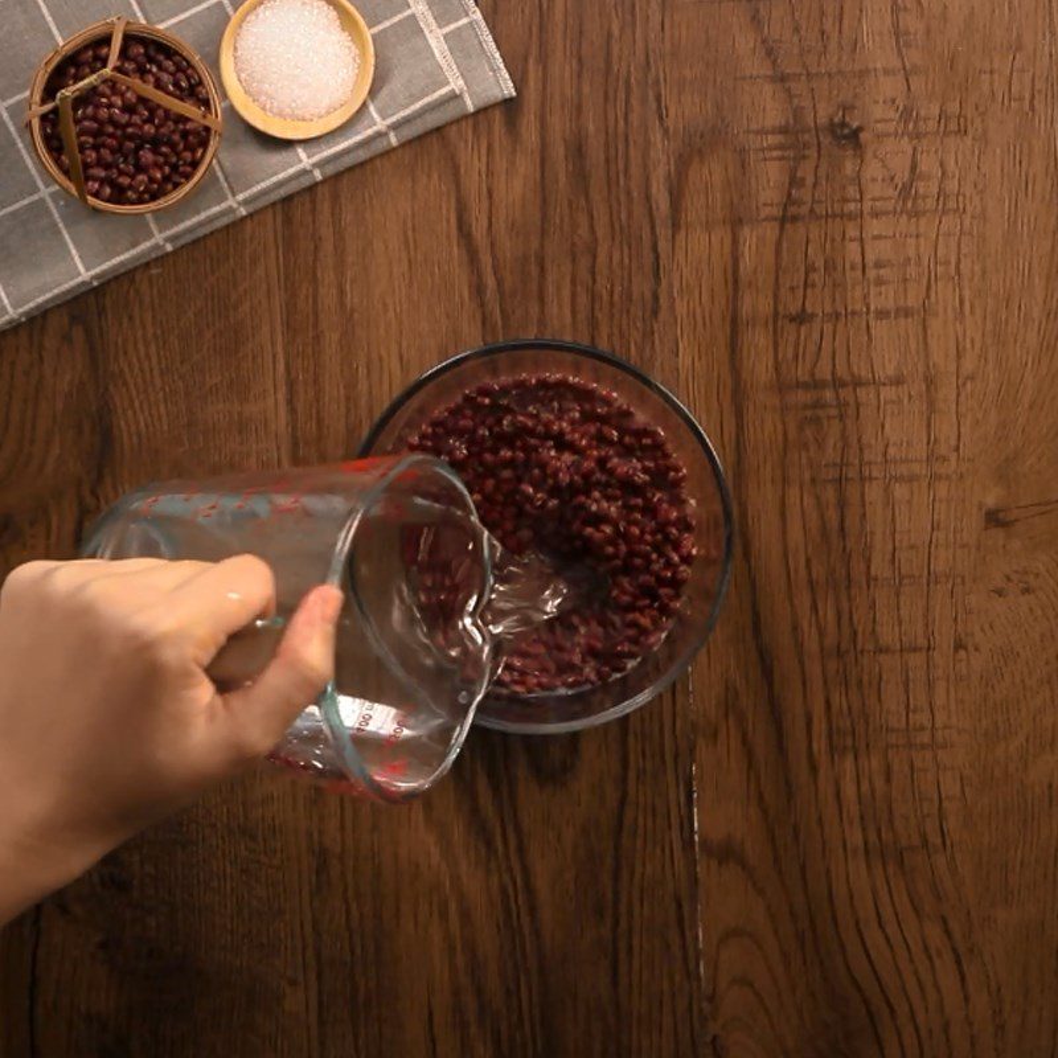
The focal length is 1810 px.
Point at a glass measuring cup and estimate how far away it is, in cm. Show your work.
Pixel: (381, 619)
Endpoints: (199, 480), (472, 718)
Size in pixels = √((472 - 199)² + (718 - 480)²) = 362 px
True size ≈ 14.2 cm
Distance = focal length · true size / size in pixels = 1810 · 14.2 / 362 = 71.0 cm
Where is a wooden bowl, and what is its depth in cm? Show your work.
Pixel: (94, 39)
Endpoints: (65, 41), (191, 192)
Size in pixels = √((191 - 65)² + (192 - 41)²) = 197 px
True size ≈ 8.6 cm
Distance = focal length · true size / size in pixels = 1810 · 8.6 / 197 = 79.0 cm
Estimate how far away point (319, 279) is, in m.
0.84
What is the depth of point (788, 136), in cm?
83.9
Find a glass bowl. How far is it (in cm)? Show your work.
Pixel: (698, 492)
Endpoints: (521, 341), (659, 691)
Size in pixels = √((659 - 521)² + (691 - 341)²) = 376 px
True size ≈ 16.6 cm
Distance = focal length · true size / size in pixels = 1810 · 16.6 / 376 = 79.9 cm
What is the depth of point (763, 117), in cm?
83.9
